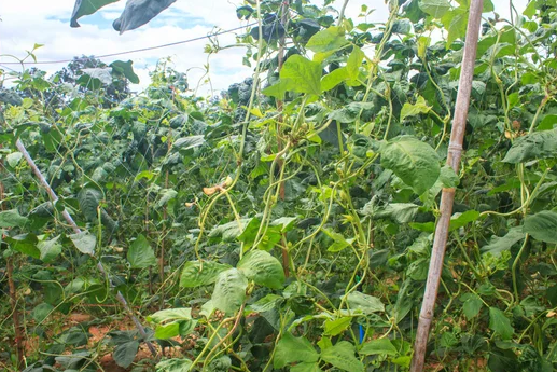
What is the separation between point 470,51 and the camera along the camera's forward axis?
921mm

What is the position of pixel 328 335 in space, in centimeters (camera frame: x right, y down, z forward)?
(12, 35, 108)

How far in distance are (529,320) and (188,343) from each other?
1.48 meters

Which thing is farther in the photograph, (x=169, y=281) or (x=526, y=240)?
(x=169, y=281)

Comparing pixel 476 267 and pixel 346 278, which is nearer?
pixel 476 267

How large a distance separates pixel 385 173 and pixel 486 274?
384 millimetres

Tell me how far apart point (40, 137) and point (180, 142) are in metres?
1.15

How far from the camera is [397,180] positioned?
1173mm

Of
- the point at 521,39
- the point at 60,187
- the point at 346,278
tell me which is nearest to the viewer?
the point at 521,39

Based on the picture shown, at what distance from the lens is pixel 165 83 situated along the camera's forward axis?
2769 mm

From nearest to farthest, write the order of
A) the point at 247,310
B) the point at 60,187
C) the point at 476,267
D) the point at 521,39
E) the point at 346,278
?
the point at 247,310 → the point at 476,267 → the point at 521,39 → the point at 346,278 → the point at 60,187

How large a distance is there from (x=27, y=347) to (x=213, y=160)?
1.43 metres

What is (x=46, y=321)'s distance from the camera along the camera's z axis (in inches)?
100

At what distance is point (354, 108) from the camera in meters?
1.15

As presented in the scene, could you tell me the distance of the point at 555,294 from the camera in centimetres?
131

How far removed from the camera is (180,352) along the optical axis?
7.11ft

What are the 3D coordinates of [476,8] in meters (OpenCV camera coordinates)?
(0.38, -0.35, 0.90)

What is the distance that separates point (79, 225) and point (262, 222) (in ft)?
4.21

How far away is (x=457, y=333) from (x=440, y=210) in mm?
617

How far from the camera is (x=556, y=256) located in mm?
2367

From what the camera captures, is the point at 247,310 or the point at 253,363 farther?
the point at 253,363

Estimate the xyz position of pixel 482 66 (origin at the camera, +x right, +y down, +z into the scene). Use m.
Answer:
(0.64, -0.38, 1.46)

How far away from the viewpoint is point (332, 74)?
102cm
